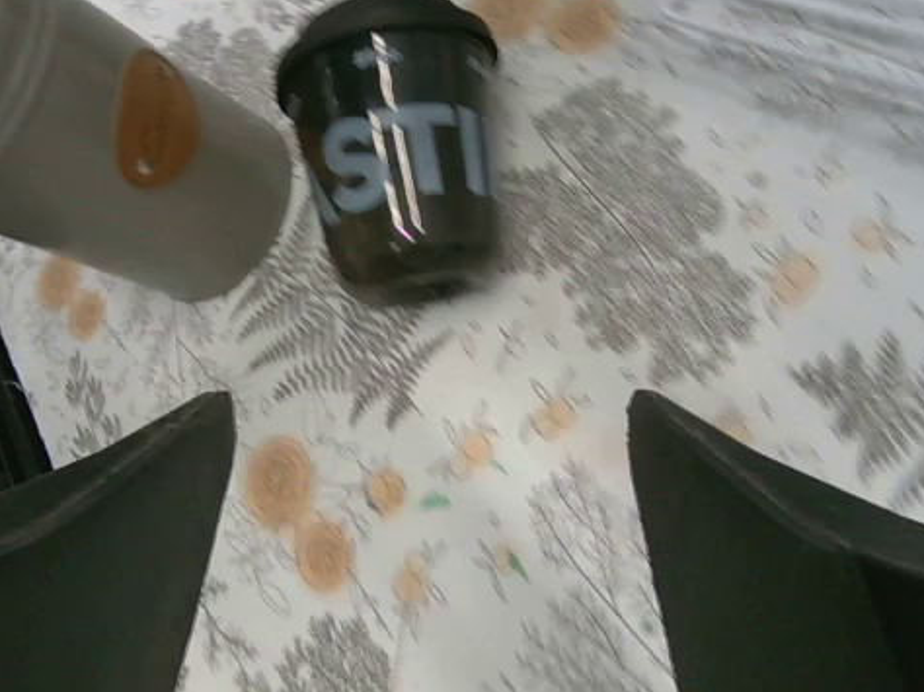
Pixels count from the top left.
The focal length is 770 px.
TCP to the cup at (x=385, y=78) along tool axis (metres): 0.16
TCP to the lid at (x=388, y=10) along tool axis (metres): 0.18
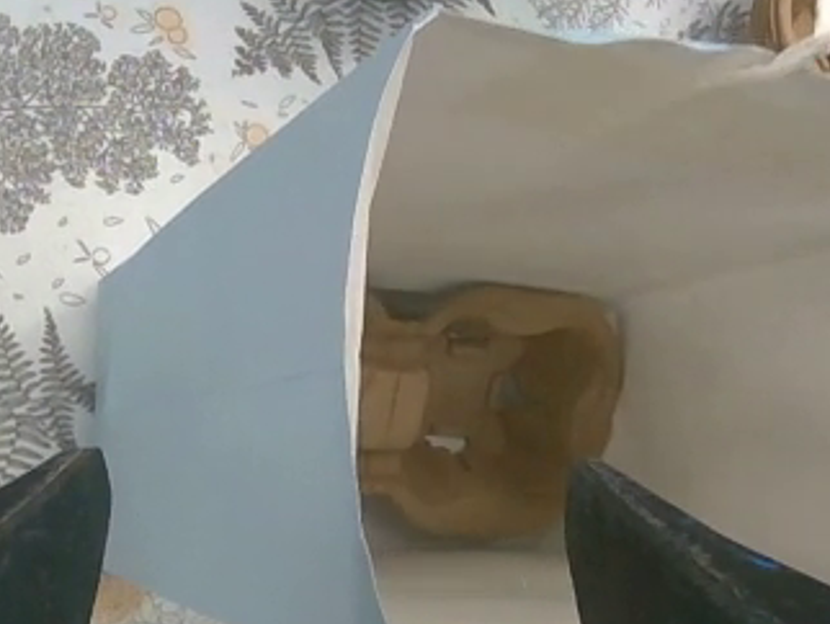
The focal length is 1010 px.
TCP to the brown cup carrier at (x=491, y=393) along tool axis (metres): 0.19
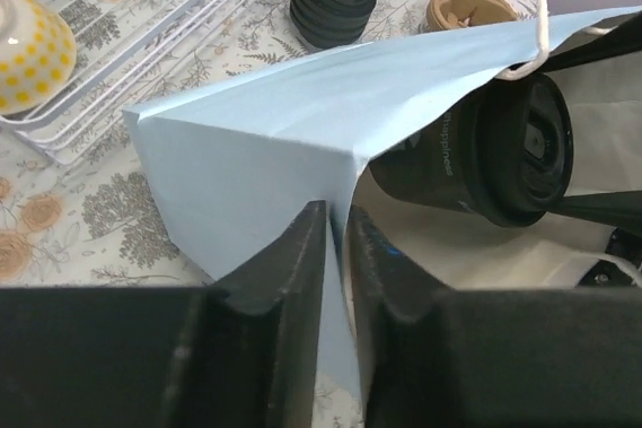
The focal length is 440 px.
TCP to the yellow bowl at (x=31, y=43) along tool axis (metres): 0.21
